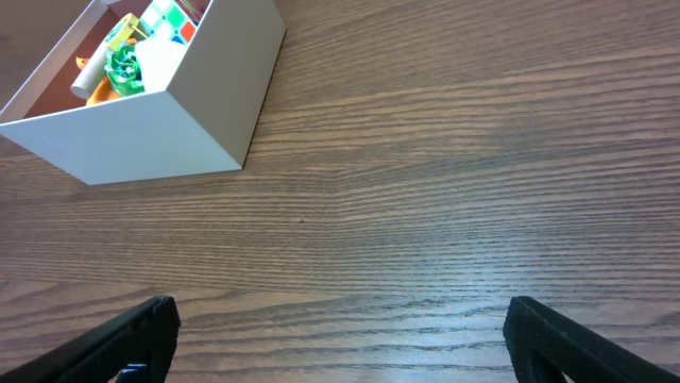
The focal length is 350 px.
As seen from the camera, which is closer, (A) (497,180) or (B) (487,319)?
(B) (487,319)

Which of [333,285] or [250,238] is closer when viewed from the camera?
[333,285]

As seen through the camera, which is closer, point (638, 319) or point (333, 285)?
point (638, 319)

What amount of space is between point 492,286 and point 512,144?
0.305 ft

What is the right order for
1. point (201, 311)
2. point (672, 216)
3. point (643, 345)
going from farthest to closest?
point (201, 311)
point (672, 216)
point (643, 345)

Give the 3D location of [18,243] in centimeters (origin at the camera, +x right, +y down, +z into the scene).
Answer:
(-31.7, 5.3, 34.0)

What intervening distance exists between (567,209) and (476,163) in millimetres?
56

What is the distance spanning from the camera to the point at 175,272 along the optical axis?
254 mm

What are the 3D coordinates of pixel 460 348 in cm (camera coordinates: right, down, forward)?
(6.1, 7.8, 16.9)

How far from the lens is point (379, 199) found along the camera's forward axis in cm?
22.8

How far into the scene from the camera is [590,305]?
0.160m

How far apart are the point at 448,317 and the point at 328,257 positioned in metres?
0.079

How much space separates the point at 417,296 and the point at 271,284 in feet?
0.304

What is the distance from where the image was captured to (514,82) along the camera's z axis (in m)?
0.241

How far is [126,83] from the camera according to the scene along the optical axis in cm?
29.6

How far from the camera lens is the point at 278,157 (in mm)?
280

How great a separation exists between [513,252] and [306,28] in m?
0.306

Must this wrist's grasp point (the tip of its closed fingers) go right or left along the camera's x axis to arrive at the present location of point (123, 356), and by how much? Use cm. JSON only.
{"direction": "left", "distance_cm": 4.6}

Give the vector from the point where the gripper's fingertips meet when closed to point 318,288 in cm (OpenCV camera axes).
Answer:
(-1.1, 2.5, 11.5)

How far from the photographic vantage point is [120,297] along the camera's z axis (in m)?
0.259

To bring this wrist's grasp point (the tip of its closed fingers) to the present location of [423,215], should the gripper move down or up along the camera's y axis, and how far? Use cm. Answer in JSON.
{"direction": "up", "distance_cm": 1.9}

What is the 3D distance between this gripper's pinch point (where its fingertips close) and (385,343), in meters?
0.101

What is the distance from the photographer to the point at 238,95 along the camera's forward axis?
29.0cm

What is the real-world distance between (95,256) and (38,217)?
119 mm

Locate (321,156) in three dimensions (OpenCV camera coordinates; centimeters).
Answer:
(-1.2, -2.5, 26.5)

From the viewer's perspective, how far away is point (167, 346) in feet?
0.297

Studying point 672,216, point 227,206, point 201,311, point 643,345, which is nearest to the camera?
point 643,345
